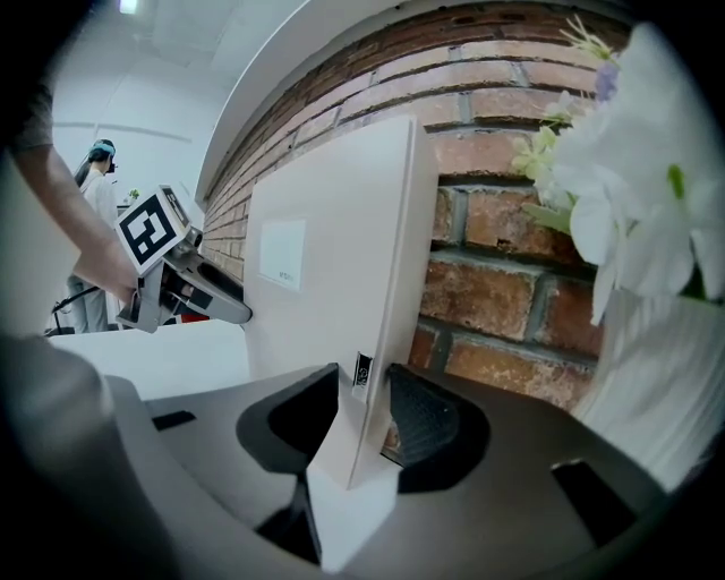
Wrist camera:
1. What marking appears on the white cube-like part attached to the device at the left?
A black-and-white square fiducial marker
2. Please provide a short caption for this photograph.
A gripper holds a pale, flat box in front of a brick wall, with white flowers to the right.
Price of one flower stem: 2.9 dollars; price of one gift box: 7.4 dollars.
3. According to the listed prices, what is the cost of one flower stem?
One flower stem costs 2.9 dollars.
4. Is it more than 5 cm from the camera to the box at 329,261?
yes
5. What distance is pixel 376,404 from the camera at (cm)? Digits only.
10.7
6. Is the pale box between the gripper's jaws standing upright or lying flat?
The pale box is standing upright.
